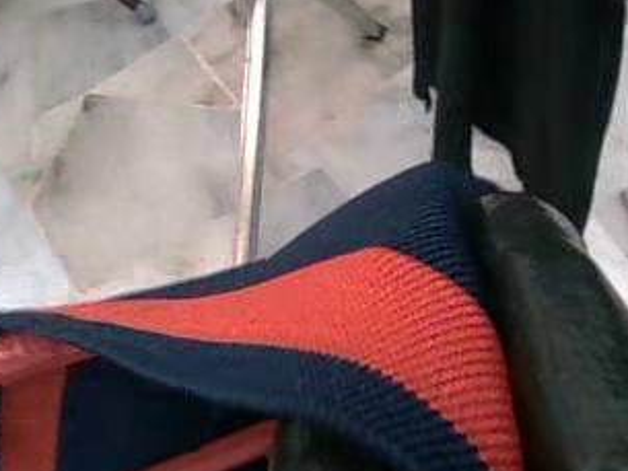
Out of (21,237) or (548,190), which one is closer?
(548,190)

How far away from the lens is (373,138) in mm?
1009

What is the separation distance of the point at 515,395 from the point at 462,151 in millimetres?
661

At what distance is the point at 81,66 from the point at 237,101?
24.8 centimetres

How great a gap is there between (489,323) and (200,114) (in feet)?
3.361

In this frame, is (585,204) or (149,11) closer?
(585,204)

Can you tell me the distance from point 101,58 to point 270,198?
0.366 meters

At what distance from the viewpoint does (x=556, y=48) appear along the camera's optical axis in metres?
0.525

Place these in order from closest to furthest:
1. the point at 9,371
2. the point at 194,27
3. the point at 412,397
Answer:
the point at 412,397, the point at 9,371, the point at 194,27

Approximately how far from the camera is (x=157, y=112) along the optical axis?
3.535 ft

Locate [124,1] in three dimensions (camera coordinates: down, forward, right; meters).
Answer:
(-0.334, 1.167, -0.267)

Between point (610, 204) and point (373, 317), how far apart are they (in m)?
0.918

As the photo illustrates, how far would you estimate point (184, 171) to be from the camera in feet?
3.318

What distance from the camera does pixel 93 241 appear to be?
96.8 centimetres

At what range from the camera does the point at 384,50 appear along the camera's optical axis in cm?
109.8

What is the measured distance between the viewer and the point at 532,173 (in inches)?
25.97

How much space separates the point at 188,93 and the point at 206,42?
0.330 feet

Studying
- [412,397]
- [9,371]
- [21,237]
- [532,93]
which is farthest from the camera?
[21,237]

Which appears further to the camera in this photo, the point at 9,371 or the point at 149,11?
the point at 149,11

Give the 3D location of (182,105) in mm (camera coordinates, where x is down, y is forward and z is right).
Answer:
(-171, 1079, -170)

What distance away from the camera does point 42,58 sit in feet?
3.839

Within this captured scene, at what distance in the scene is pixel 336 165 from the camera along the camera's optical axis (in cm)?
99.1

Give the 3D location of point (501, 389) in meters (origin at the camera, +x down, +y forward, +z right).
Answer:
(0.012, 0.062, 0.014)
